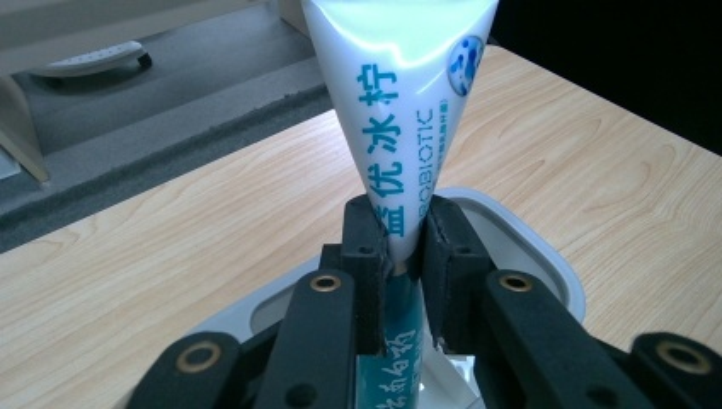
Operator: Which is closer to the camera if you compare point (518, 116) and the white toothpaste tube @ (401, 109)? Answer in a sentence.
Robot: Comparing point (518, 116) and the white toothpaste tube @ (401, 109), the smaller distance from the camera belongs to the white toothpaste tube @ (401, 109).
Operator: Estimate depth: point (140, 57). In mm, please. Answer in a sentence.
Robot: In this image, the depth of point (140, 57) is roughly 1549 mm.
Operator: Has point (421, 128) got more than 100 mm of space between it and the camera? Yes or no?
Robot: no
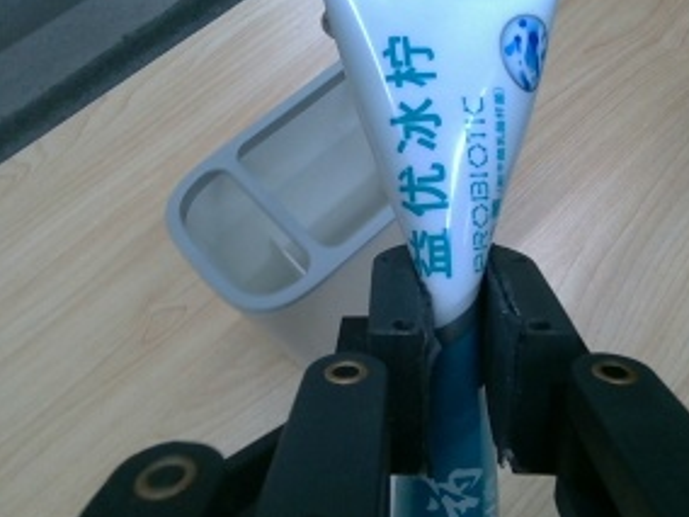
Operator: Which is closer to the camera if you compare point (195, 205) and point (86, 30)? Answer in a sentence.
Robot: Comparing point (195, 205) and point (86, 30), the smaller distance from the camera belongs to point (195, 205).
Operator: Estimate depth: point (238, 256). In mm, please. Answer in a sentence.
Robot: In this image, the depth of point (238, 256) is roughly 250 mm.
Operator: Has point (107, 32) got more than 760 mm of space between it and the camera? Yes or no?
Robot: yes
